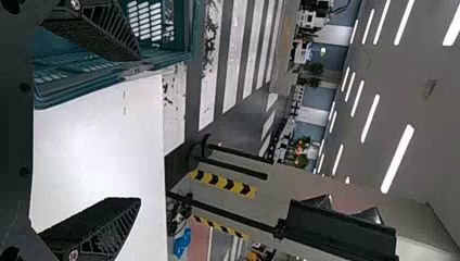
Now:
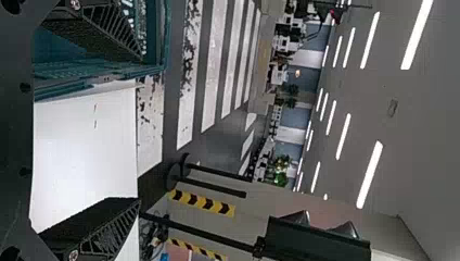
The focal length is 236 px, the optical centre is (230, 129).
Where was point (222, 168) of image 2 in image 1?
[243, 148]
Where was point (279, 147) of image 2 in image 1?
[300, 128]
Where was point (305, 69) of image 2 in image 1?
[331, 46]
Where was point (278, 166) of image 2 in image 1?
[298, 148]
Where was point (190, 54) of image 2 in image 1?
[212, 34]
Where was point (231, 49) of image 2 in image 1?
[253, 28]
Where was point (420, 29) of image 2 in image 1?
out of view
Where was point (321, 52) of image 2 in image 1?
[350, 27]
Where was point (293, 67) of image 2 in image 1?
[318, 45]
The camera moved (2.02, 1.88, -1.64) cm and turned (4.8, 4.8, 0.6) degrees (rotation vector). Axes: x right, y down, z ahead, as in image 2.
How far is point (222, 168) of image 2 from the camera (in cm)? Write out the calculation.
Match in image 1: (243, 148)
Lens distortion: small
With the camera's turn undone = (243, 148) rotated by (-4.8, -4.8, -0.6) degrees = (224, 168)
Parallax in x = 224 - 222 = 2 px, too small to triangulate
Depth by eye: about 511.5 cm
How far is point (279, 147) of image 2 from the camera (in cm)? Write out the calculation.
Match in image 1: (300, 128)
Lens distortion: small
With the camera's turn undone = (300, 128) rotated by (-4.8, -4.8, -0.6) degrees = (279, 147)
Parallax in x = 279 - 279 = 0 px, too small to triangulate
Depth by eye: about 1443.0 cm
